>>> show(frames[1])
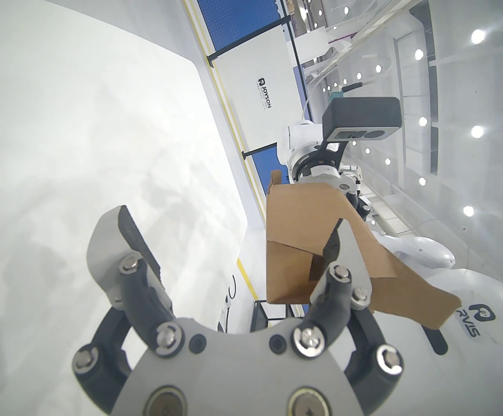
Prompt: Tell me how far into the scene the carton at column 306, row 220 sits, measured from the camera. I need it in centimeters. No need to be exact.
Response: around 16 cm

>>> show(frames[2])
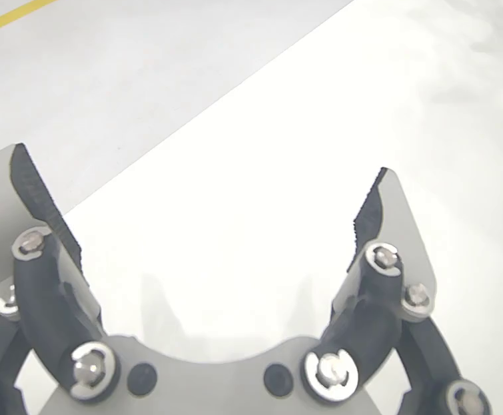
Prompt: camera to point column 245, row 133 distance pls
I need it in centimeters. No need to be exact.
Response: around 32 cm

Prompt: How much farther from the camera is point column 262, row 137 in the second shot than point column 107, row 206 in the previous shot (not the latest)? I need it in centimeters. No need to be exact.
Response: 9 cm

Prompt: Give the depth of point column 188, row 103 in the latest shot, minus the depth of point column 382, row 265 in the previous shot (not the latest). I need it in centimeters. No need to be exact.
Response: 100 cm

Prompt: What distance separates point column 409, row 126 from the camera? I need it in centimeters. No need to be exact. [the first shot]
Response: around 410 cm

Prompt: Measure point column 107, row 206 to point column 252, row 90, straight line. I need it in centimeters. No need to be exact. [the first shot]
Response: around 294 cm

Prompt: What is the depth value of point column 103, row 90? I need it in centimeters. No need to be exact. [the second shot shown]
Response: around 112 cm

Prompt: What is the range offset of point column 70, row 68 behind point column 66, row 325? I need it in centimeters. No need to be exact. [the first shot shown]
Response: around 5 cm

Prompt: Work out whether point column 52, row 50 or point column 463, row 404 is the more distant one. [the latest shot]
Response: point column 52, row 50

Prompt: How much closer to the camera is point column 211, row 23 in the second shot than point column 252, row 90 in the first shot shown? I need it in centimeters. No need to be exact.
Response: 127 cm

